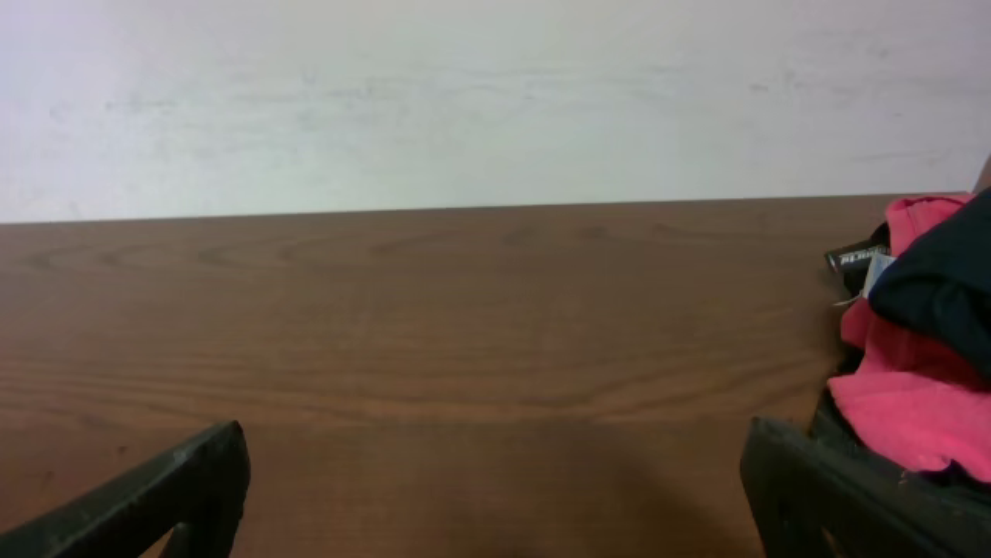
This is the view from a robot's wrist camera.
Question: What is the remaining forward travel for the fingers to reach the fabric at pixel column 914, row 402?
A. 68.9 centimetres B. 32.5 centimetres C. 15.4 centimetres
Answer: C

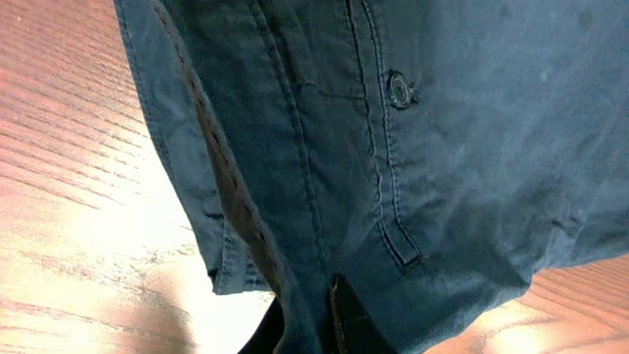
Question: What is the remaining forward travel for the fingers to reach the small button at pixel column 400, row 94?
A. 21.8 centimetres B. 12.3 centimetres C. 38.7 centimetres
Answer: B

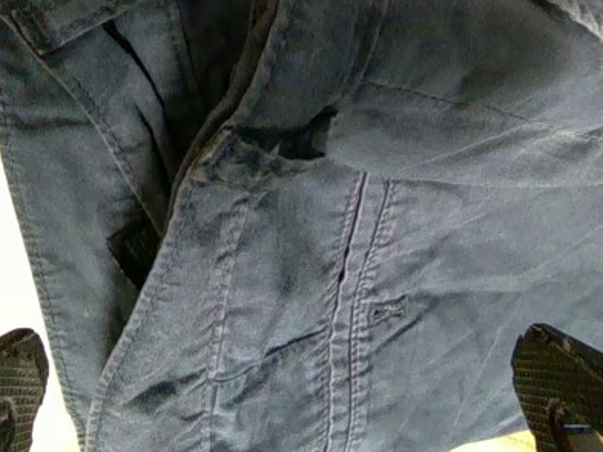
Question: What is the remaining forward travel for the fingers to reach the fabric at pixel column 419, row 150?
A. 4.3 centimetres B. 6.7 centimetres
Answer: B

